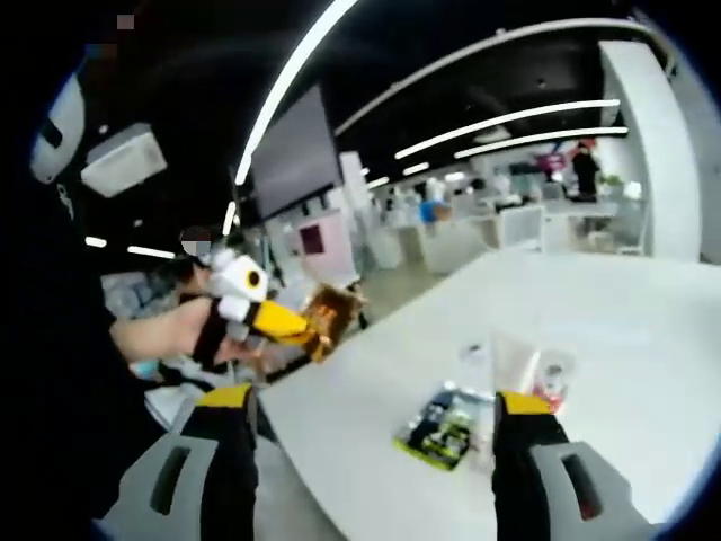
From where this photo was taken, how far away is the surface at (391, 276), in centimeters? 363.8 centimeters.
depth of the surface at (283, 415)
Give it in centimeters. 42.9 centimeters.
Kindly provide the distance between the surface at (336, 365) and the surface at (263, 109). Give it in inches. 99.9 inches.
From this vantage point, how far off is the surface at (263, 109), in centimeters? 177.4 centimeters.
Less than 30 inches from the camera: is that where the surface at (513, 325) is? Yes.
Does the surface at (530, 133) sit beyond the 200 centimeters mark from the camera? Yes.
